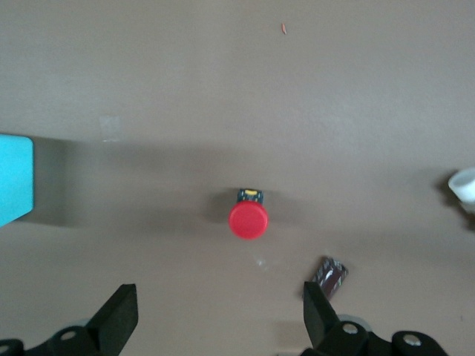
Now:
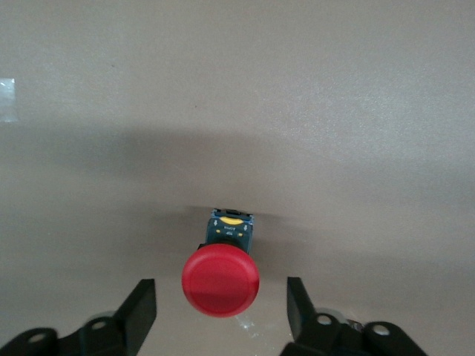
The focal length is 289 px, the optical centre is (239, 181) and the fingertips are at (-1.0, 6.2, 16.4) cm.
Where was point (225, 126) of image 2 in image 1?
[244, 139]
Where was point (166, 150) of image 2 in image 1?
[210, 155]
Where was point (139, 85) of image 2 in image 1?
[193, 117]
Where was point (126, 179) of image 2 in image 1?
[186, 173]
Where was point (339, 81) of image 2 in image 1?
[310, 109]
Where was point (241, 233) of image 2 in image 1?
[257, 199]
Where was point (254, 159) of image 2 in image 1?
[263, 158]
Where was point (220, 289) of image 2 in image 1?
[248, 223]
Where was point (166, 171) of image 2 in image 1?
[211, 167]
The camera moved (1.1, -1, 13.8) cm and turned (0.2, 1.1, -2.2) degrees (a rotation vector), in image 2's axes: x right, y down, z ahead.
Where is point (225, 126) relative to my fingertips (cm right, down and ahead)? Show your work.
In image 1: (244, 139)
Lens distortion: small
Without the rotation = (244, 139) rotated by (-0.2, -1.1, 2.2) degrees = (240, 140)
Disparity in x = 240 − 225 = 15 px
Pixels from centre = 240 − 239 = 1 px
Depth = (focal length × move right − pixels from centre × move ahead) ÷ disparity = (289 × 1.1 − 1 × 13.8) ÷ 15 = (317.9 − 13.8) ÷ 15 = 304.1 ÷ 15 = 20.3 cm
Right of the camera = (x − centre x) × depth ÷ focal length = (225 − 239) × 20.3 ÷ 289 = -1.0 cm
Down from the camera = (y − centre y) × depth ÷ focal length = (126 − 181) × 20.3 ÷ 289 = -3.9 cm
Offset = (right, down, depth) − fingertips = (-1.0, -3.9, 20.3) − (-1.0, 6.2, 16.4) = (0.0, -10.1, 3.9) cm
Between the fingers? no
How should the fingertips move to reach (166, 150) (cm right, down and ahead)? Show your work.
In image 1: (210, 155)
Lens distortion: small
Without the rotation = (210, 155) rotated by (-0.2, -1.1, 2.2) degrees = (205, 155)
Disparity in x = 205 − 166 = 39 px
Pixels from centre = 205 − 239 = -34 px
Depth = (focal length × move right − pixels from centre × move ahead) ÷ disparity = (289 × 1.1 − (-34) × 13.8) ÷ 39 = (317.9 − (-469.2)) ÷ 39 = 787.1 ÷ 39 = 20.2 cm
Right of the camera = (x − centre x) × depth ÷ focal length = (166 − 239) × 20.2 ÷ 289 = -5.1 cm
Down from the camera = (y − centre y) × depth ÷ focal length = (150 − 181) × 20.2 ÷ 289 = -2.2 cm
Offset = (right, down, depth) − fingertips = (-5.1, -2.2, 20.2) − (-1.0, 6.2, 16.4) = (-4.1, -8.4, 3.8) cm
Between the fingers? no
